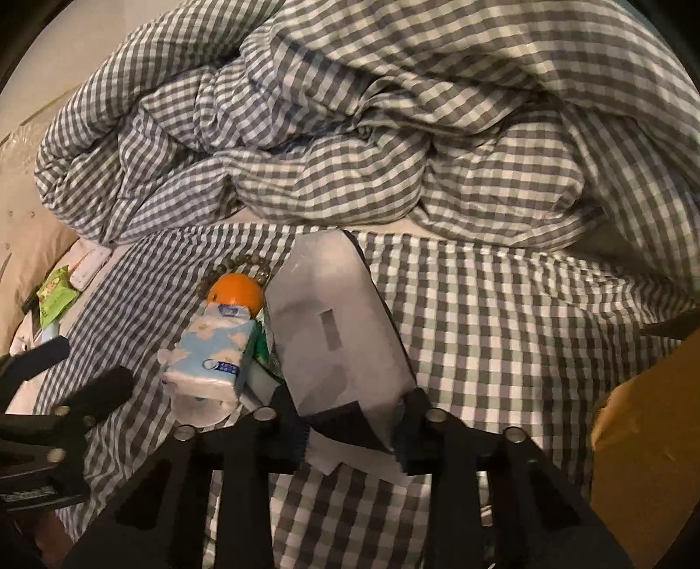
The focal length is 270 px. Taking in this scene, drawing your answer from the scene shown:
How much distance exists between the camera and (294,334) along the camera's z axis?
0.091 meters

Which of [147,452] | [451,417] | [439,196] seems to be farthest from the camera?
[439,196]

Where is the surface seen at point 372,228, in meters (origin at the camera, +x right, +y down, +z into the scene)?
(0.026, -0.074, 0.299)

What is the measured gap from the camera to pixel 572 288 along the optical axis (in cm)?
20.8

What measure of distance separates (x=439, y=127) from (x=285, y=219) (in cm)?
20.0

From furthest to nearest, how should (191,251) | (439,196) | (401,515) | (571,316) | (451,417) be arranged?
(191,251) → (439,196) → (571,316) → (401,515) → (451,417)

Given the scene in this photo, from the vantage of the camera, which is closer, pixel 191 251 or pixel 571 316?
pixel 571 316

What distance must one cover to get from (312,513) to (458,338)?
17.0cm

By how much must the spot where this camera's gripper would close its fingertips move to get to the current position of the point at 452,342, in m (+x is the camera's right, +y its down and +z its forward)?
(0.080, 0.002, 0.073)

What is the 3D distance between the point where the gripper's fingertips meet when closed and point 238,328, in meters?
0.100

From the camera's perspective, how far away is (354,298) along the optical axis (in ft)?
0.291

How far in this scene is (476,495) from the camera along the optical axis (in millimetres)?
45

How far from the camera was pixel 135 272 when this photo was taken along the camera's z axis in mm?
307

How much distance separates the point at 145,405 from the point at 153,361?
48 millimetres

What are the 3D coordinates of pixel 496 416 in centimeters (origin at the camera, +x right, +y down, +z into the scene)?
(10.5, 8.8, 15.9)

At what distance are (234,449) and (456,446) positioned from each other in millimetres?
62

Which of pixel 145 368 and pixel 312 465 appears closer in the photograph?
pixel 312 465

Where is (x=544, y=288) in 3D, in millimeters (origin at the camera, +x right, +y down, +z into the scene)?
(190, -5, 214)

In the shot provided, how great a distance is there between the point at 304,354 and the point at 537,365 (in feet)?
0.632

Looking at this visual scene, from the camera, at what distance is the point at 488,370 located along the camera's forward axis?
183mm

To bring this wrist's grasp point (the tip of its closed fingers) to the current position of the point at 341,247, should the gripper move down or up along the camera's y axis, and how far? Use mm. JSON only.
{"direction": "up", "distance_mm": 52}

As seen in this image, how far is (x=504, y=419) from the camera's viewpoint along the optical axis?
0.156m

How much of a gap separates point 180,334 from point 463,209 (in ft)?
1.054

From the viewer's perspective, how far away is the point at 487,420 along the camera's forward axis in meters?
0.159

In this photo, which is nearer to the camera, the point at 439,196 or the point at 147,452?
the point at 147,452

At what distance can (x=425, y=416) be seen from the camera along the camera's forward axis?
80 millimetres

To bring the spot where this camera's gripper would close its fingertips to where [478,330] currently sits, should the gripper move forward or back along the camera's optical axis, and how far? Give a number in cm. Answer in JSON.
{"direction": "forward", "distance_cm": 7.6}
